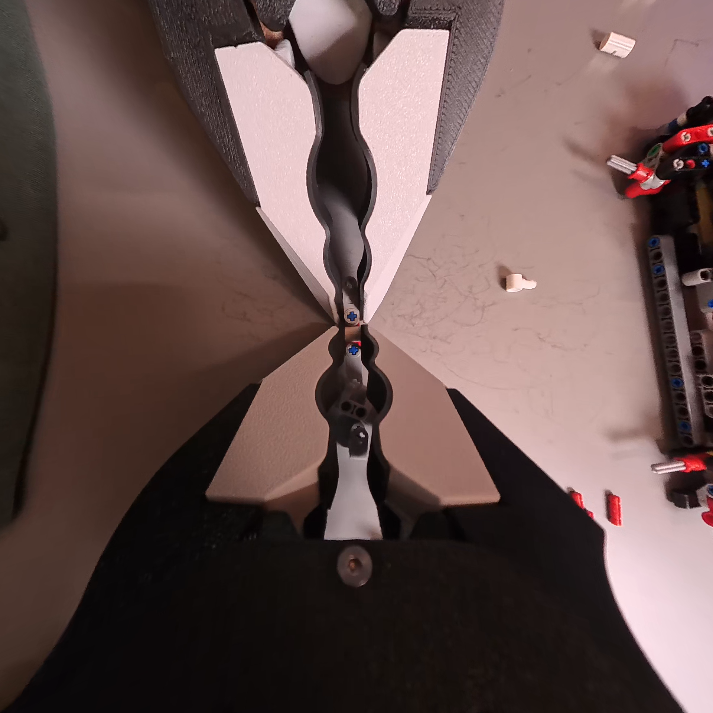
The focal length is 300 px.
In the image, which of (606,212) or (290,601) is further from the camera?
(606,212)

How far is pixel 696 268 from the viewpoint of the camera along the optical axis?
16.6 centimetres

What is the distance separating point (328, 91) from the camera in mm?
164

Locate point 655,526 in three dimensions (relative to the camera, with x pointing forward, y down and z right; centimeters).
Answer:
(16.9, 9.6, 16.8)

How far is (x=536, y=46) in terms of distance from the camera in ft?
0.59

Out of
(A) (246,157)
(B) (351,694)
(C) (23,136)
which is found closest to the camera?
(B) (351,694)

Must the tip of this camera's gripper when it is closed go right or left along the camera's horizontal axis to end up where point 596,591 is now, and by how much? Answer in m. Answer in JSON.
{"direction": "right", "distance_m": 0.040}

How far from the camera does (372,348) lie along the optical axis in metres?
0.12

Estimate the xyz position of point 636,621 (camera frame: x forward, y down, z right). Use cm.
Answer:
(16.4, 14.5, 15.4)

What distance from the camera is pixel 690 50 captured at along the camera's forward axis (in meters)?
0.19

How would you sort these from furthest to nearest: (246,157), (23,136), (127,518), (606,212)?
(606,212)
(23,136)
(246,157)
(127,518)

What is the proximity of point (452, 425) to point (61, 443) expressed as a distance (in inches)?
7.01

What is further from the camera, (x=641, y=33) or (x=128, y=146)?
(x=641, y=33)

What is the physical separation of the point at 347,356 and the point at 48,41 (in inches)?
8.70

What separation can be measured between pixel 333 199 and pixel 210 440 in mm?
138

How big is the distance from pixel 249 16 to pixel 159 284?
114mm

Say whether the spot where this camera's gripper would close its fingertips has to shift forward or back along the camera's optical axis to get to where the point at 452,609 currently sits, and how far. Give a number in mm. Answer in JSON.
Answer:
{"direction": "back", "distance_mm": 108}

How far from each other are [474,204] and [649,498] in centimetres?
19.4

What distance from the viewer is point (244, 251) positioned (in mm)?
156

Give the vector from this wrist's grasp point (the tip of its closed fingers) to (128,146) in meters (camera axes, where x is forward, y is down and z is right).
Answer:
(0.000, -0.093, -0.117)

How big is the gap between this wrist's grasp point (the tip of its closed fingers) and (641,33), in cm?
26.0

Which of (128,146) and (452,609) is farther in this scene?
(128,146)

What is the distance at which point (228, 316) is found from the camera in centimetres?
15.3

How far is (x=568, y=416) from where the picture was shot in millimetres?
168

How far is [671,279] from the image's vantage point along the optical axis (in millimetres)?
166

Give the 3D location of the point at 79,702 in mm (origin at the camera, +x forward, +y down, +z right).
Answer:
(37, 43, -34)

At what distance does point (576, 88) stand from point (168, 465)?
27.9 centimetres
